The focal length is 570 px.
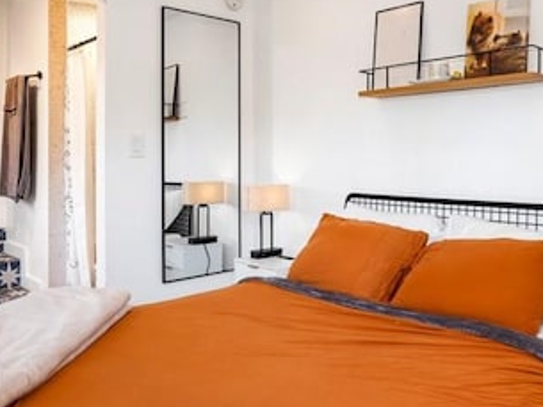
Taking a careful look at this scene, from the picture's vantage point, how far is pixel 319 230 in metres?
2.97

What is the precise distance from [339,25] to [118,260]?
2.01 metres

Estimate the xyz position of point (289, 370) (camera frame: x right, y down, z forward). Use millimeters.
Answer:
(59, 480, 1709)

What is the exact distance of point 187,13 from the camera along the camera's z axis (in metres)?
3.86

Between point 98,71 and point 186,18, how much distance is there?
0.68 metres

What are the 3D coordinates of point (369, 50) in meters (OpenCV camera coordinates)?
(0.60, -0.93, 3.37)

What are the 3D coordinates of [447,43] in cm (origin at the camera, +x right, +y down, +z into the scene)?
(95, -86, 294)

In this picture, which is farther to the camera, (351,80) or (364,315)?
(351,80)

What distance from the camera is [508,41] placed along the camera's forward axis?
2.63 meters

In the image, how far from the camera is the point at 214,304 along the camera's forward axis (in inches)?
98.0

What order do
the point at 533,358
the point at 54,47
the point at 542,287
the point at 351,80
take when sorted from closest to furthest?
the point at 533,358 → the point at 542,287 → the point at 351,80 → the point at 54,47

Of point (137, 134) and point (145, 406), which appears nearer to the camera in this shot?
point (145, 406)

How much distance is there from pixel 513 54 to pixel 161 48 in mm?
2228

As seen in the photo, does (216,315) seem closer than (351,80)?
Yes

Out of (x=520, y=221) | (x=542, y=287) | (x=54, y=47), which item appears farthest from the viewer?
(x=54, y=47)

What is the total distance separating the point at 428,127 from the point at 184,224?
70.9 inches

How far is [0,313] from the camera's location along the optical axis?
192 cm

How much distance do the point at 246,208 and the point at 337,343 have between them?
2047 mm

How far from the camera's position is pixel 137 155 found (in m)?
3.73

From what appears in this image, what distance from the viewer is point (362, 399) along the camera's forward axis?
4.90 feet

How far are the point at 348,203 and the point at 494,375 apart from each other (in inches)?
76.1

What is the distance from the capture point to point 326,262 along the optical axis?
2716 mm

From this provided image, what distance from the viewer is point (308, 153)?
3.82 m
